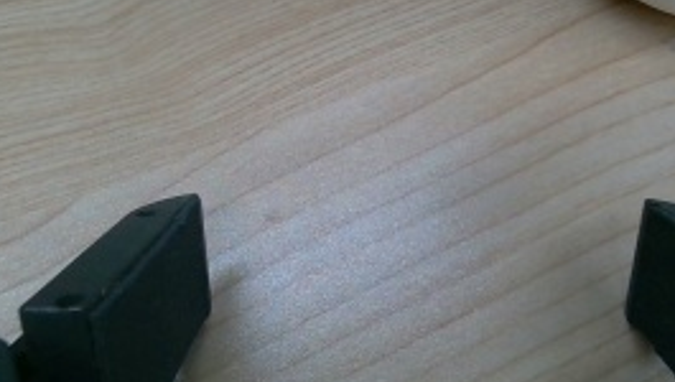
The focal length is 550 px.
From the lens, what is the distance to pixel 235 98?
12.8 cm

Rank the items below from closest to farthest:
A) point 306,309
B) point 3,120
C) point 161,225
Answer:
point 161,225 < point 306,309 < point 3,120

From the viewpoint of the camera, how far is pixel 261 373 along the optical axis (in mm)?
99

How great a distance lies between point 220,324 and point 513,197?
0.06 meters

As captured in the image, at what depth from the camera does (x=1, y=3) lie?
5.68 inches

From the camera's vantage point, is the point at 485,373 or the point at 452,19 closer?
the point at 485,373

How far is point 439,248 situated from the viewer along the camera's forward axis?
0.356 ft

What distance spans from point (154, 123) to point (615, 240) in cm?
10.1

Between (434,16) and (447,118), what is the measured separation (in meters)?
0.03

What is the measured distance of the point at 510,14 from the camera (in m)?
0.14

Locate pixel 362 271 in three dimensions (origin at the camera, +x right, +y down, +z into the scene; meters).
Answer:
(0.005, 0.016, 0.107)

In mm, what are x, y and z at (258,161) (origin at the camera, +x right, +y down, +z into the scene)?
(-17, -6, 120)

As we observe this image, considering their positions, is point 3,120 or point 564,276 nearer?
point 564,276

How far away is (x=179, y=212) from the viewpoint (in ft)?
0.28

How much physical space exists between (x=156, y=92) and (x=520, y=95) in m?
0.08

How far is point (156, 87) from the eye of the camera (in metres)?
0.13

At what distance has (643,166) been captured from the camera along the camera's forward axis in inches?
4.52

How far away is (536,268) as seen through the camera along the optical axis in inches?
4.15

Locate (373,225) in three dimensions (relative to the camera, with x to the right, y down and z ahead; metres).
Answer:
(0.007, 0.007, 0.111)

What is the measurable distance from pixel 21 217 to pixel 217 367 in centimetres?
5.3

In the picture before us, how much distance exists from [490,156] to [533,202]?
0.01m

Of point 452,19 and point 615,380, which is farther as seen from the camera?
point 452,19

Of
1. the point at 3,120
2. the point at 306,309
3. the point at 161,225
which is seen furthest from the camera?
the point at 3,120
